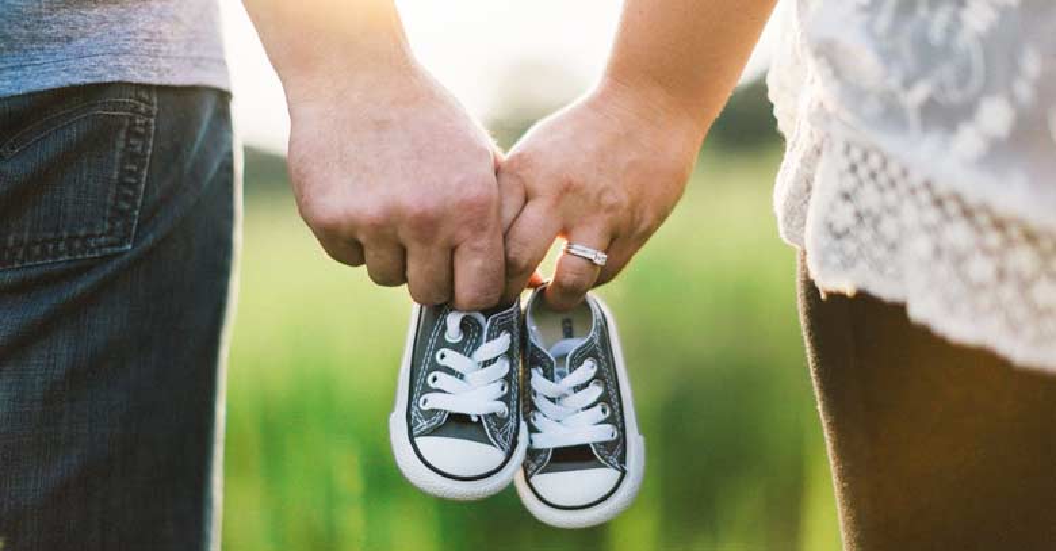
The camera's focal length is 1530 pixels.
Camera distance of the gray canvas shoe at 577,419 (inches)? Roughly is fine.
28 inches, roughly.

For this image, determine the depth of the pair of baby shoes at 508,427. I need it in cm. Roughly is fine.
About 70 centimeters.

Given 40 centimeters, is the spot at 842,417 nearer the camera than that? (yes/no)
no

